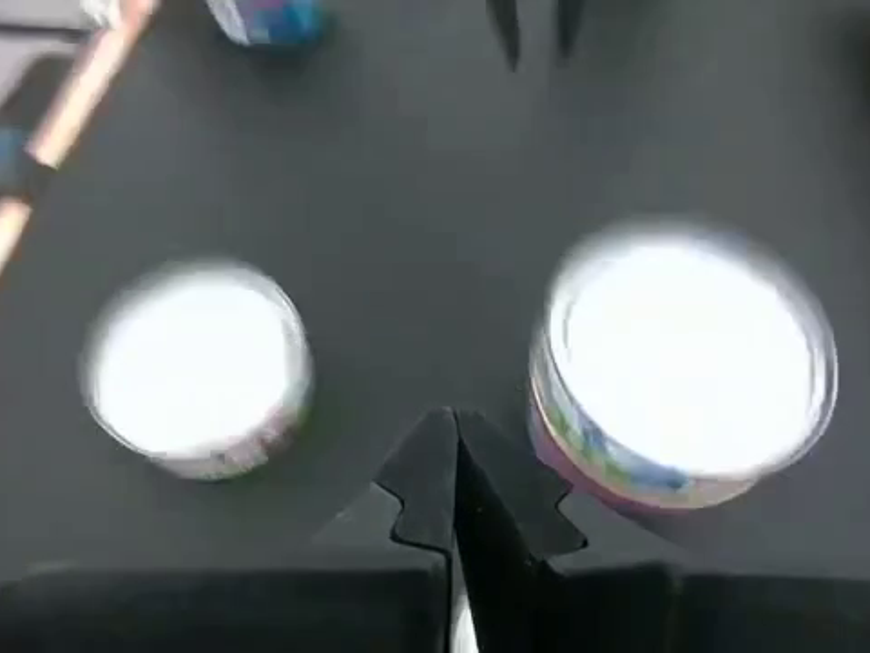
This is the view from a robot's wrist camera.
Q1. what depth is the white-topped tin at 194,374 at
Report lengths in cm. Round it.
A1. 23cm.

Q2. To pick up the white-topped tin at 194,374, how wide is it across? Report lengths in cm. Round it.
A2. Just about 9cm.

